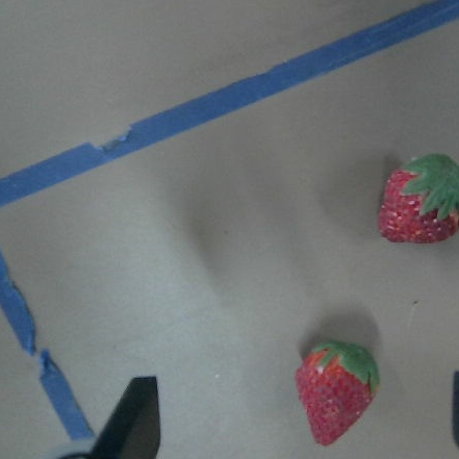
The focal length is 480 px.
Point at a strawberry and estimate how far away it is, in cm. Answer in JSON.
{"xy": [337, 378], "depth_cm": 18.5}
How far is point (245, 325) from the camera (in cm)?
20.3
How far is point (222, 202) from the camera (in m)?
0.194
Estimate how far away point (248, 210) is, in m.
0.196
